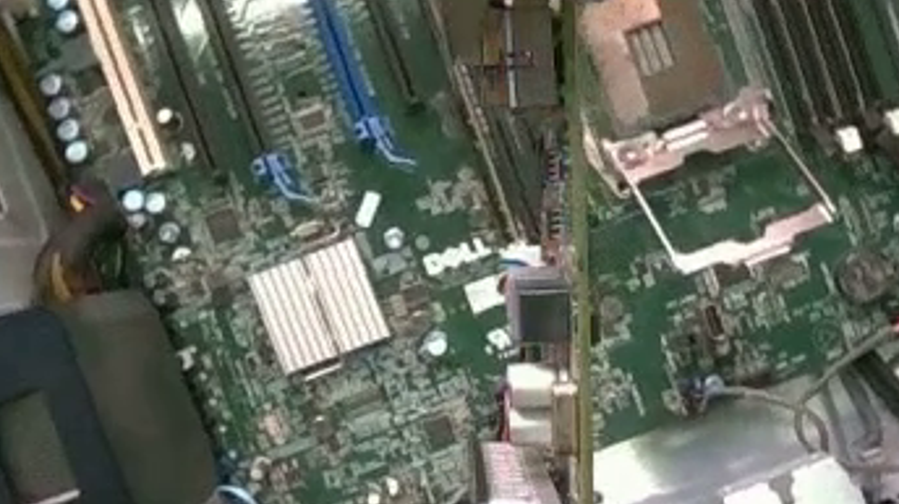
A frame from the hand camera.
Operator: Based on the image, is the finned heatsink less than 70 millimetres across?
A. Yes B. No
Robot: A
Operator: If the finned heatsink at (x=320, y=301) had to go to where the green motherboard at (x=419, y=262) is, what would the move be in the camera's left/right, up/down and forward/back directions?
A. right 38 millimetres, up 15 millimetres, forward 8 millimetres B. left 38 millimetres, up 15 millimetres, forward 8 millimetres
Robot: A
